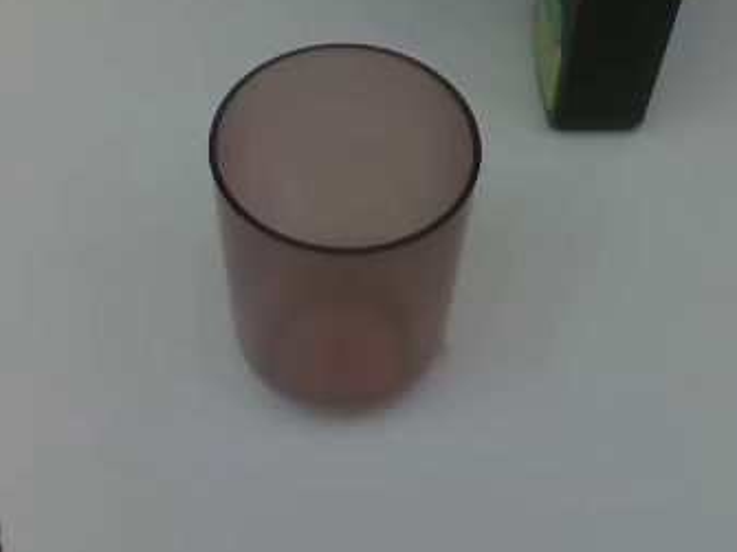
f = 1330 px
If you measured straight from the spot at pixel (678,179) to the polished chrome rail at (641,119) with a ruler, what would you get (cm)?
No polished chrome rail in view, so I can't say.
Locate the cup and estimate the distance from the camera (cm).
(344,221), 41.1 centimetres
